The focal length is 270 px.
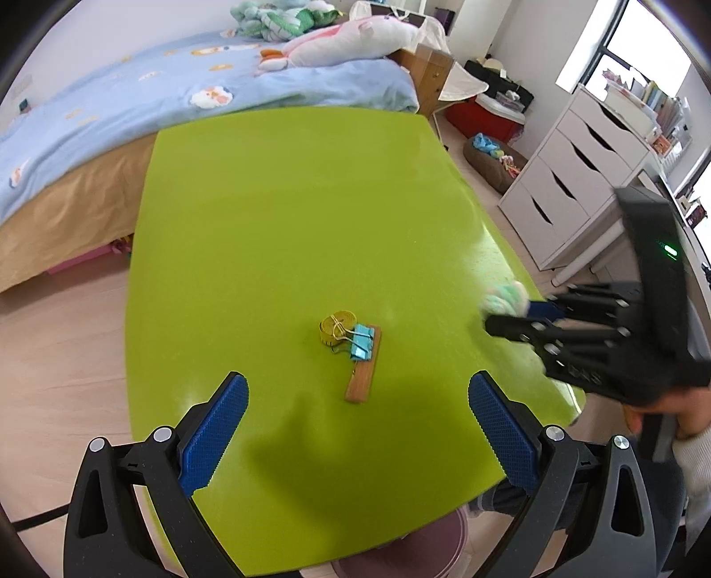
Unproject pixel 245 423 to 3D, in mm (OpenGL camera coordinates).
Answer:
(-80, -86, -167)

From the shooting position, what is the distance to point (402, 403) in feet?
0.650

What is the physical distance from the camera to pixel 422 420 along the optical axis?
19.4 centimetres

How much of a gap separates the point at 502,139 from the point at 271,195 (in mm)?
1640

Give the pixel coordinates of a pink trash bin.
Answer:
(400, 554)

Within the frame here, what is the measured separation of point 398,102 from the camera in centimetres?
43.4

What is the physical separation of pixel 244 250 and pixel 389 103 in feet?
1.415

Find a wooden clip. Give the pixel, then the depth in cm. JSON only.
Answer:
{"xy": [365, 376], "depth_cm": 19.0}

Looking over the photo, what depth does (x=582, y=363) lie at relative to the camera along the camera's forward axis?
0.106 meters

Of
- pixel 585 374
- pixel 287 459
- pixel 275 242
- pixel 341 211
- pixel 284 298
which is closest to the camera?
pixel 585 374

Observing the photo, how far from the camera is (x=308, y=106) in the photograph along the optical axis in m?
0.388

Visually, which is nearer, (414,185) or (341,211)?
(341,211)

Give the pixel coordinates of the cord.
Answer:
(505, 298)

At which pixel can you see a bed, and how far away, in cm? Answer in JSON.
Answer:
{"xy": [178, 102], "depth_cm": 30.3}

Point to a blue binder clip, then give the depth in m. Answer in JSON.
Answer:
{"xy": [362, 343], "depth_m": 0.194}

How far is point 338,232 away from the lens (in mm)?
263

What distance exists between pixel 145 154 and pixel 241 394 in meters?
0.514

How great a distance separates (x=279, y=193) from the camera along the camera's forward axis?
0.274 m

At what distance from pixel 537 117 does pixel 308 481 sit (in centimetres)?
187.9

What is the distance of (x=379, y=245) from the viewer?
0.875 feet

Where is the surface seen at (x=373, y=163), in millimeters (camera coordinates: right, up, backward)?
(20, 184, -334)

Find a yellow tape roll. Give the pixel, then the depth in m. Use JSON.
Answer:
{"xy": [338, 327], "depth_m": 0.202}

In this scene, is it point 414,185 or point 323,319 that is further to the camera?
point 414,185
